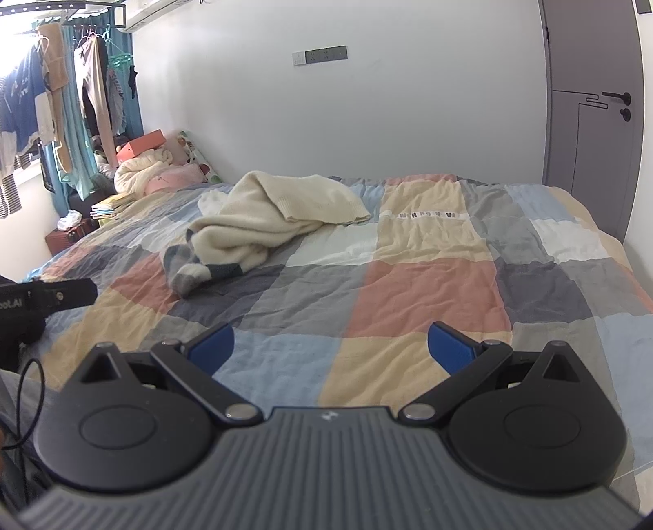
Guess how far the spot at pixel [467, 124] is from the lens. Use centimeters. A rough figure will do.
Answer:
159
Distance from the spot at pixel [332, 151] to the spot at pixel [365, 229]? Use centimeters. A rough figure will do.
Answer:
137
Give me the depth of the spot at pixel [320, 216]. Use centimeters. A rough figure will do.
Answer:
68
The spot at pixel [203, 128] is how far from the camera? Use centimeters. A rough figure will do.
Answer:
202
Give me the range from the camera to the spot at pixel [297, 77]. Use centimeters. A rough figure will do.
Answer:
170
How far is the spot at pixel [365, 229] from me, looking through this camera? Use centimeters. A rough figure will do.
Answer:
67
distance the spot at pixel [467, 124] and the spot at pixel [203, 128]
Use centimeters. A rough figure will do.
Answer:
185
How far is the spot at pixel [320, 216] from the spot at pixel [297, 77]? Use centimeters. A rough figure will do.
Answer:
147
